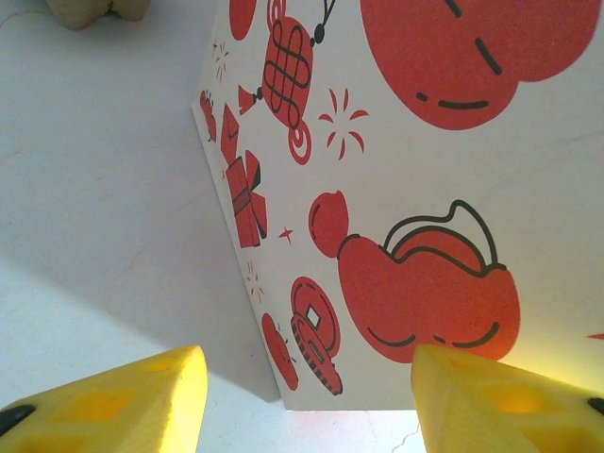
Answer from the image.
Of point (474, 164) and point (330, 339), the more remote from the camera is point (330, 339).
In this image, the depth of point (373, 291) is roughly 11.7 cm.
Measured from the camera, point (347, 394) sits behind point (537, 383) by 7.5 cm.
